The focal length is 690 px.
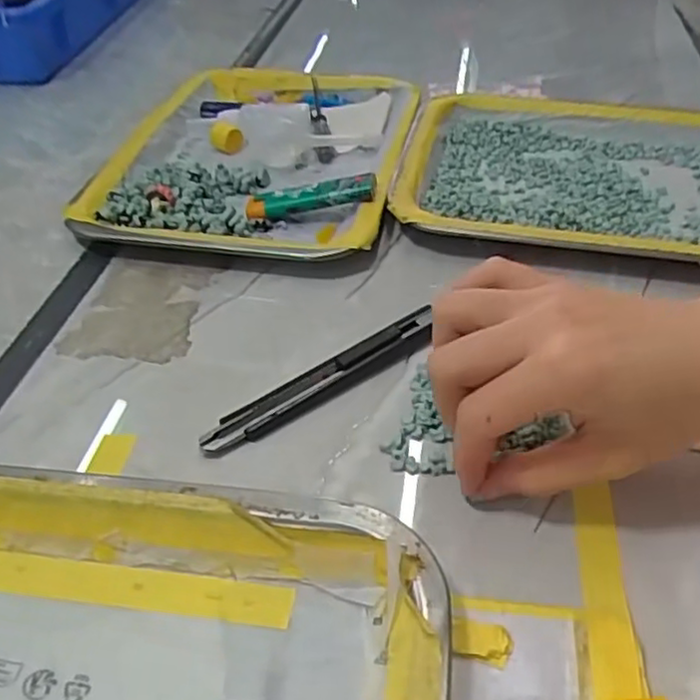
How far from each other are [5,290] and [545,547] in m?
0.321

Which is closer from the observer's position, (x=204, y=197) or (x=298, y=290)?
(x=298, y=290)

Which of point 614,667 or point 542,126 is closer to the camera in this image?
point 614,667

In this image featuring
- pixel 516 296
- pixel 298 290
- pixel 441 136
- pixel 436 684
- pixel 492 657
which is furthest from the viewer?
pixel 441 136

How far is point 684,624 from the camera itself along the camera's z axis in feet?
0.773

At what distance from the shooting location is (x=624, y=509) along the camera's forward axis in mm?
272

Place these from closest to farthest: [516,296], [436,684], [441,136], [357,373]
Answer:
1. [436,684]
2. [516,296]
3. [357,373]
4. [441,136]

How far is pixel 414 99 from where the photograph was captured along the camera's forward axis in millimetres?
561

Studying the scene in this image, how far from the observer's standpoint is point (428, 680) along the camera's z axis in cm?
20.3

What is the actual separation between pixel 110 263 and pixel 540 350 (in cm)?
28.2

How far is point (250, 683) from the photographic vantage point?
220 millimetres

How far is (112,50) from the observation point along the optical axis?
0.710 metres

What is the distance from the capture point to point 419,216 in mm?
408

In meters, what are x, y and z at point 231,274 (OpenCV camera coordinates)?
(-0.068, -0.044, 0.405)

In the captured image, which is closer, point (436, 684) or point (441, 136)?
point (436, 684)

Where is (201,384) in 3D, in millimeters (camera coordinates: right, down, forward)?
(-71, 16, 334)

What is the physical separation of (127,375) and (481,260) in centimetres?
20.6

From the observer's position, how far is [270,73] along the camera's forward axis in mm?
618

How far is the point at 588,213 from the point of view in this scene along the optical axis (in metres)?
0.432

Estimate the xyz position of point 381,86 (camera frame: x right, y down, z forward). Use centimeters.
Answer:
(2.7, -22.3, 58.8)

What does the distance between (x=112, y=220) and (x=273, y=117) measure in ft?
0.521

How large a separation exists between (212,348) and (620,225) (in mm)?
258

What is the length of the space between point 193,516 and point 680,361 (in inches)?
6.98
